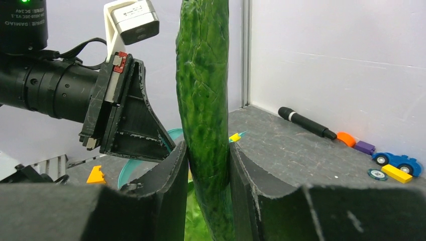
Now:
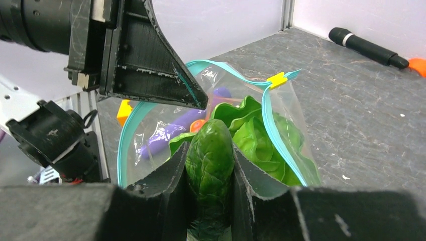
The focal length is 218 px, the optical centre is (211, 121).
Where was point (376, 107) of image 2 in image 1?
[316, 170]
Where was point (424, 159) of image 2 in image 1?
hidden
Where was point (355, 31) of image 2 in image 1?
[297, 110]
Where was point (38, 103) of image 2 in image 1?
[16, 167]
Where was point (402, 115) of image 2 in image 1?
[336, 176]
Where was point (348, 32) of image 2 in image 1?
[292, 110]
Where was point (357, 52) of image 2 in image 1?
[300, 126]
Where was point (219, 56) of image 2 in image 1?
hidden
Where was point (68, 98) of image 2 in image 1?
[35, 164]
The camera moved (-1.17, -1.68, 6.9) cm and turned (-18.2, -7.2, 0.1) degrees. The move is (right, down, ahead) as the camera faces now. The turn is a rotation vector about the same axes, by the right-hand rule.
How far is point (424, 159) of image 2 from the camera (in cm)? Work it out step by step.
In image 1: hidden, so can't triangulate
Depth ≈ 35.1 cm
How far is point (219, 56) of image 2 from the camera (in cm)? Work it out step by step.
In image 1: hidden, so can't triangulate
Depth ≈ 69.0 cm
